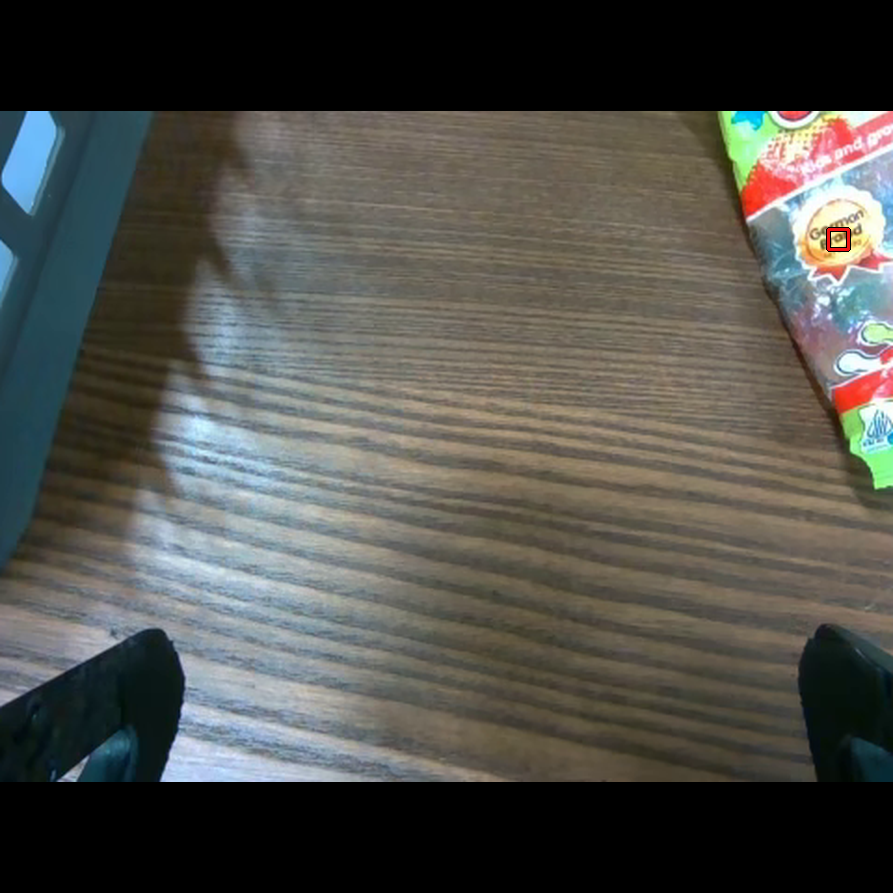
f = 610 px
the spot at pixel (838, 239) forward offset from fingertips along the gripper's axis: 116 millimeters
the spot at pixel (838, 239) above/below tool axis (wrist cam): 50 millimeters up
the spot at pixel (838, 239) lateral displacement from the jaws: 102 millimeters to the right
